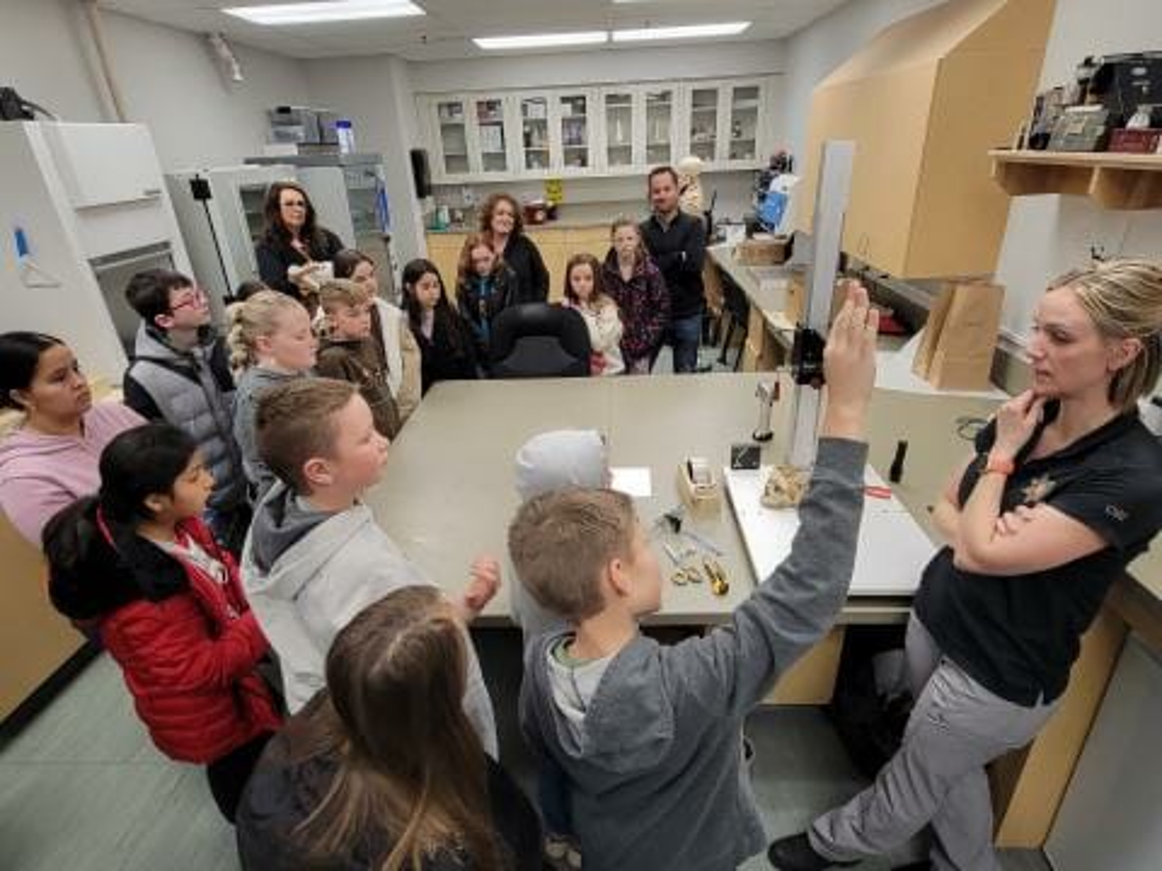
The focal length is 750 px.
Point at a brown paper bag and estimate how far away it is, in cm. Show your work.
Pixel: (962, 337)
Endpoints: (942, 388), (981, 281)
Size in pixels = √((981 − 942)² + (388 − 281)²) = 114 px
Real size ≈ 42.2 cm
Distance from the camera = focal length × real size ÷ size in pixels = 750 × 42.2 ÷ 114 = 277.6 cm
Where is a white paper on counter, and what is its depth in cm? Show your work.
Pixel: (875, 550)
Endpoints: (732, 506), (928, 560)
Size in pixels = √((928 − 732)² + (560 − 506)²) = 203 px
Real size ≈ 49.6 cm
Distance from the camera = focal length × real size ÷ size in pixels = 750 × 49.6 ÷ 203 = 183.3 cm
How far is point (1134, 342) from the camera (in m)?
1.353
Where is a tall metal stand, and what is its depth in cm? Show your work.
Pixel: (821, 286)
Endpoints: (797, 468), (838, 141)
Size in pixels = √((838 − 797)² + (468 − 141)²) = 330 px
Real size ≈ 74.2 cm
Distance from the camera = focal length × real size ÷ size in pixels = 750 × 74.2 ÷ 330 = 168.6 cm
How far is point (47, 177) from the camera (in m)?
2.866
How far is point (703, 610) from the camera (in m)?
1.687
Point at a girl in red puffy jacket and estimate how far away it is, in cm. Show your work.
Pixel: (165, 603)
Endpoints: (107, 448), (233, 816)
Size in pixels = √((233 − 107)² + (816 − 448)²) = 389 px
Real size ≈ 84.5 cm
Distance from the camera = focal length × real size ÷ size in pixels = 750 × 84.5 ÷ 389 = 162.9 cm
